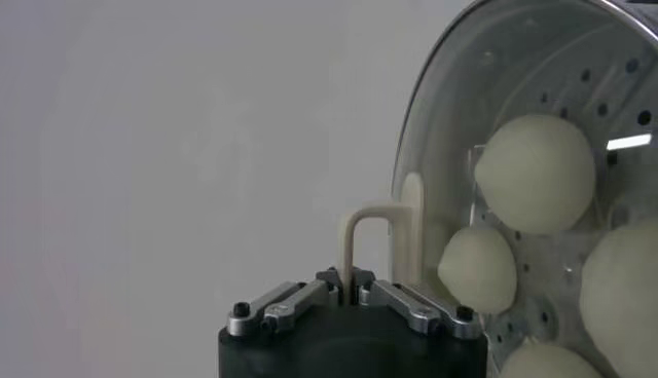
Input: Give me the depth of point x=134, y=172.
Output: Approximately 0.489 m.
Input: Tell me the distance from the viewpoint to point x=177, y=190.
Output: Approximately 0.491 m.
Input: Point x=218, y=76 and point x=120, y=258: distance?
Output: Approximately 0.299 m.
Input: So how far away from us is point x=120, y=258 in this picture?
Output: Approximately 0.485 m.
